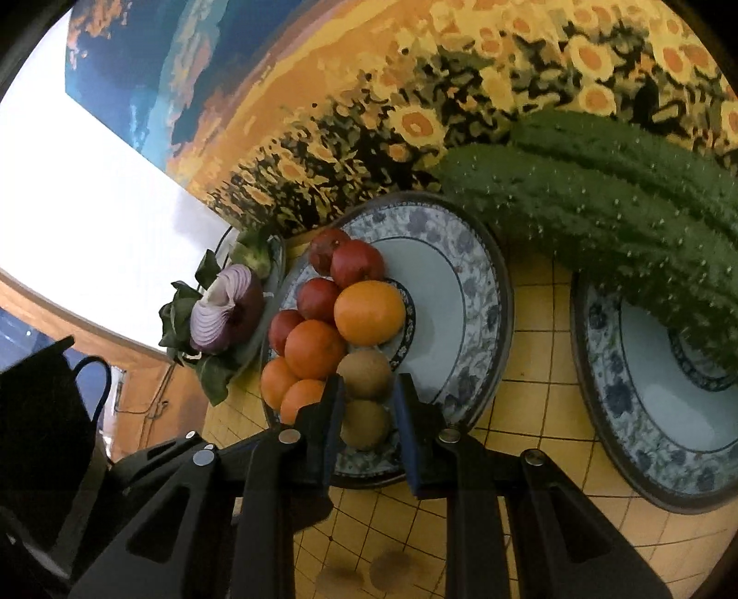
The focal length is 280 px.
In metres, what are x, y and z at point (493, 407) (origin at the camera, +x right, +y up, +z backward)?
(0.054, -0.043, -0.109)

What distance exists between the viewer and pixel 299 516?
79 mm

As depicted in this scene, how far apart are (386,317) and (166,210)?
1.283 ft

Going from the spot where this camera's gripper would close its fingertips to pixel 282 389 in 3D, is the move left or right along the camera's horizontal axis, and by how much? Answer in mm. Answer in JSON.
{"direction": "left", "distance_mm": 51}

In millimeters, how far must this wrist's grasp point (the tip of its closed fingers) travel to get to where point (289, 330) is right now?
70

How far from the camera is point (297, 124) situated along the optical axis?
155mm

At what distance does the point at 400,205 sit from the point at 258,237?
0.518 feet

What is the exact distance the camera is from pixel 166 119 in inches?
6.29

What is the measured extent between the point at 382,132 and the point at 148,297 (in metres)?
0.485

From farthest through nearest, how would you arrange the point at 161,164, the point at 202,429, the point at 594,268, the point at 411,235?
the point at 202,429 > the point at 161,164 > the point at 411,235 > the point at 594,268

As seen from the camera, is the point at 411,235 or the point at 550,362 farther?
the point at 411,235

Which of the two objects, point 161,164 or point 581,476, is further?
point 161,164

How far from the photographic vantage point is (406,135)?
0.142m

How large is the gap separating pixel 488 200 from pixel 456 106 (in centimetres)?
6.7

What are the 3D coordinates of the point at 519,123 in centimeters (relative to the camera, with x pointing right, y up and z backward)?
(7.1, 8.8, -10.0)

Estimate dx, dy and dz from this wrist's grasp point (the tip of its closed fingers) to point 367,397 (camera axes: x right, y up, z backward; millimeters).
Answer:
(-2, -4, 3)

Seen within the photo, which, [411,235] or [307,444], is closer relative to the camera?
[307,444]

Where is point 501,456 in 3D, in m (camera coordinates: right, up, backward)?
(0.039, -0.044, -0.070)

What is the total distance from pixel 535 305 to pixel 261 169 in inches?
8.87

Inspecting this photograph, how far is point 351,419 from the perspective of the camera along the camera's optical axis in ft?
0.390

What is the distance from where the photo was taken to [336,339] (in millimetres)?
151

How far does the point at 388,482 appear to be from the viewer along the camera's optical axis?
0.342 ft

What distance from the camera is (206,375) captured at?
22.4cm

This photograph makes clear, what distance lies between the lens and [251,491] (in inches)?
2.16

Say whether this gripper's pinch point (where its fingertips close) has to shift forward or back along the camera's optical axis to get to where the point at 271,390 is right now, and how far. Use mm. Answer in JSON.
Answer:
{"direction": "forward", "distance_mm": 27}

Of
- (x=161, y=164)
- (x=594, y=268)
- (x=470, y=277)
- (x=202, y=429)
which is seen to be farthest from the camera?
(x=202, y=429)

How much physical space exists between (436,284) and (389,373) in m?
0.053
